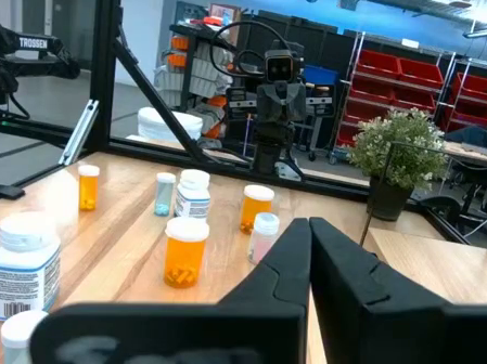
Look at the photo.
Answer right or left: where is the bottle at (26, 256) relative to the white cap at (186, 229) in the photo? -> Left.
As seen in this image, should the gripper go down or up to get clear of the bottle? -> Up.
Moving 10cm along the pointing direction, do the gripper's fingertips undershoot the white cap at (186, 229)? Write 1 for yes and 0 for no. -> 1
